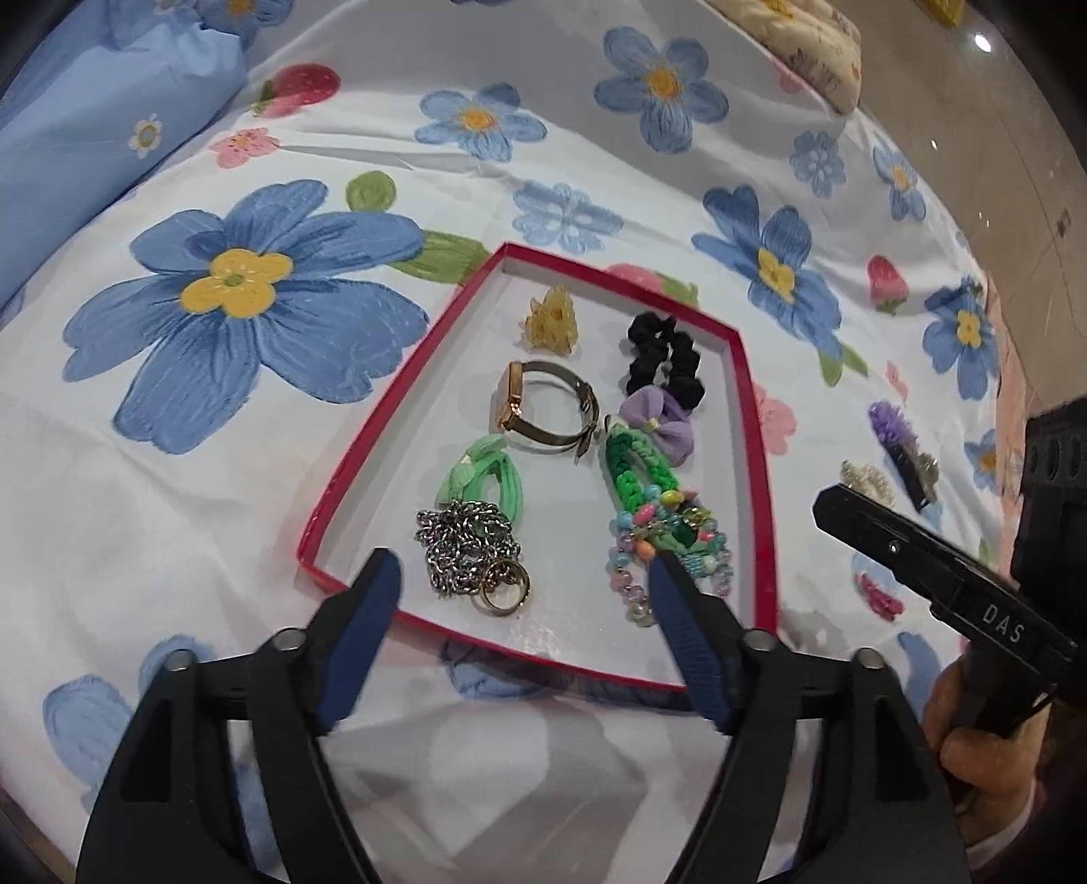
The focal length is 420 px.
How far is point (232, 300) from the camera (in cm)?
21.5
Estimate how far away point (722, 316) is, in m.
0.359
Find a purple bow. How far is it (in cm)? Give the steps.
Location: (651, 409)
Endpoints: (632, 394), (693, 449)
Span in the image = sqrt((693 - 632)^2 + (449 - 394)^2) = 82 px
True span: about 5.0 cm
Distance from the camera = focal length * true span / span in the image = 420 * 5.0 / 82 = 25.6 cm
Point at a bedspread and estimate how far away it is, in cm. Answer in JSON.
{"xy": [194, 360], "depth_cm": 18.5}
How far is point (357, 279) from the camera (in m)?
0.253
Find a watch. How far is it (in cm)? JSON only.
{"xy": [511, 391], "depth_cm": 21.8}
